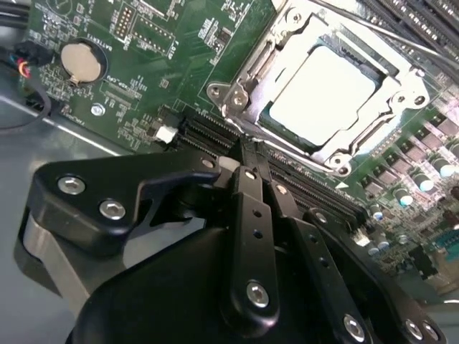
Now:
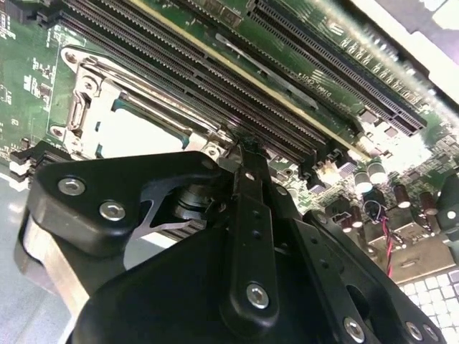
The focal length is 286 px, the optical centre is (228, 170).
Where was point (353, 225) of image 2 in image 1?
out of view
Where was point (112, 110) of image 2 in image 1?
[309, 51]
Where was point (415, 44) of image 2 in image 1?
out of view
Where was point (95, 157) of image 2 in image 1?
[257, 118]
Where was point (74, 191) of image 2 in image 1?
on the gripper
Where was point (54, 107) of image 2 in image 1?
[223, 59]
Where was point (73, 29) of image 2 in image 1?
out of view
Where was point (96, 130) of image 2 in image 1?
[275, 81]
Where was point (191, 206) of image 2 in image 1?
moved
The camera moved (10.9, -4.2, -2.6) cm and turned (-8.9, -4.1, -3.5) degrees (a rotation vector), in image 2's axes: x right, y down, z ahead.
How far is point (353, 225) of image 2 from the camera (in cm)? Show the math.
Same point in image 1: out of view, so can't triangulate
Depth ≈ 17.1 cm
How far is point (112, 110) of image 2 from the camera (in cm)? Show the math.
Same point in image 1: (309, 51)
Lens distortion: small
Without the rotation = (309, 51) rotated by (8.9, 4.1, 3.5) degrees = (349, -3)
Disparity in x = 349 - 112 = 237 px
Pixels from centre = 349 - 228 = 121 px
Depth = (focal length × move right - pixels from centre × move ahead) / disparity = (286 × 10.9 - 121 × (-2.6)) / 237 = (3117.4 - (-314.6)) / 237 = 3432 / 237 = 14.5 cm
